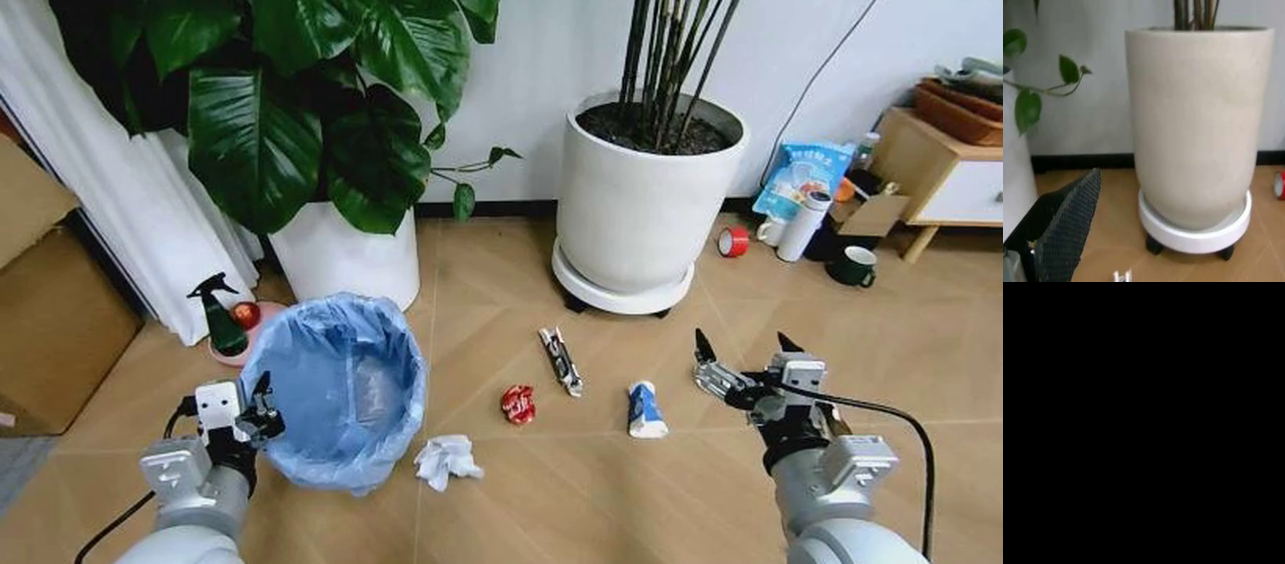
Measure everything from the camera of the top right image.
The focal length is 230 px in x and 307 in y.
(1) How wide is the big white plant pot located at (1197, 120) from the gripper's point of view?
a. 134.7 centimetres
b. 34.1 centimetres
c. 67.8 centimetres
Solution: b.
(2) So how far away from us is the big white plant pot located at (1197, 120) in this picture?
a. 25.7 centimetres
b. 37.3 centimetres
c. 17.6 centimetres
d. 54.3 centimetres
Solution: d.
